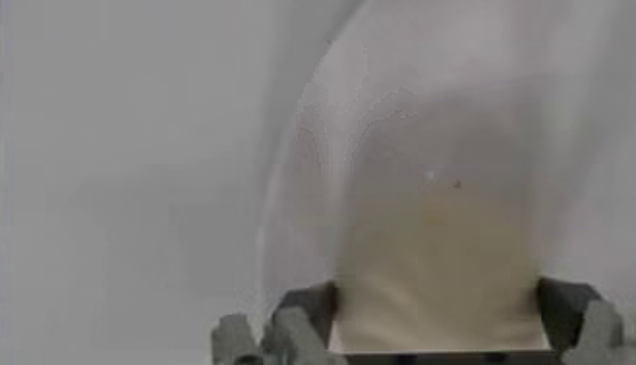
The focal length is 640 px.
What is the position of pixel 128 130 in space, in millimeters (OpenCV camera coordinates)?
(-74, -21, 269)

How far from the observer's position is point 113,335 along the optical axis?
0.275m

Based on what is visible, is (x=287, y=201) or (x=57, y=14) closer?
(x=287, y=201)

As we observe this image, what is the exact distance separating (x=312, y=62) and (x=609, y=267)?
0.143 metres

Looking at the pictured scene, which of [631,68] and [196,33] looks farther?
[196,33]

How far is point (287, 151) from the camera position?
0.768 ft

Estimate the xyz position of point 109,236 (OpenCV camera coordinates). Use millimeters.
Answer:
(-82, 21, 273)

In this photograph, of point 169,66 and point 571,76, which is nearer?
point 571,76

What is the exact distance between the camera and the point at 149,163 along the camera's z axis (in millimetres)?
269

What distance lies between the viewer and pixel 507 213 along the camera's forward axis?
0.242 m

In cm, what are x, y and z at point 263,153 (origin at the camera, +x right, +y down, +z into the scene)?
(-2.0, -1.2, 26.1)

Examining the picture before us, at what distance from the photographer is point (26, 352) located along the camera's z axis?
28.1 centimetres

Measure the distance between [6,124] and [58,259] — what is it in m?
0.058

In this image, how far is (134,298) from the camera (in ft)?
0.896

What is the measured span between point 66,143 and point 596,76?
21.2 cm

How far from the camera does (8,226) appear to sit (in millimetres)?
279

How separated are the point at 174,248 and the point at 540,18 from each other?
0.170 m

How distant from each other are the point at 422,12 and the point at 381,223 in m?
0.080

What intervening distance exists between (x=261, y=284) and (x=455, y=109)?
9.7 centimetres

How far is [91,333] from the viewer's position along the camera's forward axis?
277 mm

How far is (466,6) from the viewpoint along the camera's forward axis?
22.8 cm
